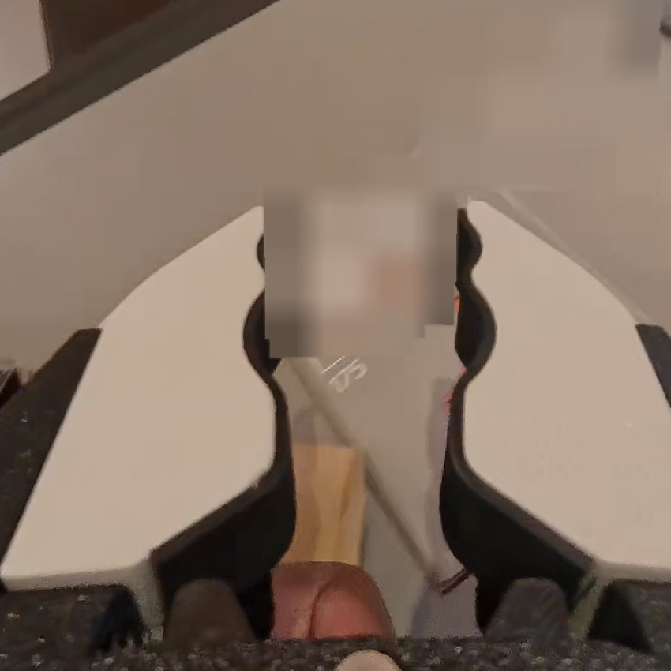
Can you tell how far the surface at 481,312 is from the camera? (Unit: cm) 9.6
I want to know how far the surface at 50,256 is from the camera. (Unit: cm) 30.0
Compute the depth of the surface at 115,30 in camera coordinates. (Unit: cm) 35.6
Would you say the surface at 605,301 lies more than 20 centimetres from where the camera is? No
